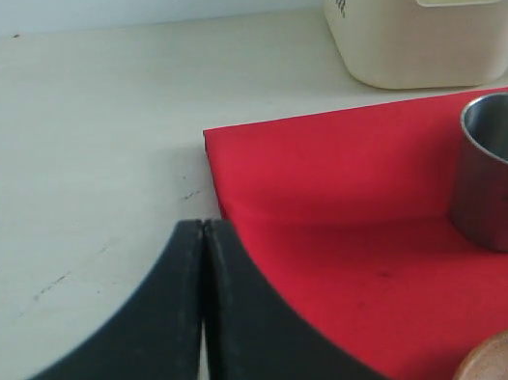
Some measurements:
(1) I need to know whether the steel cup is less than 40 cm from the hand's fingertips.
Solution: Yes.
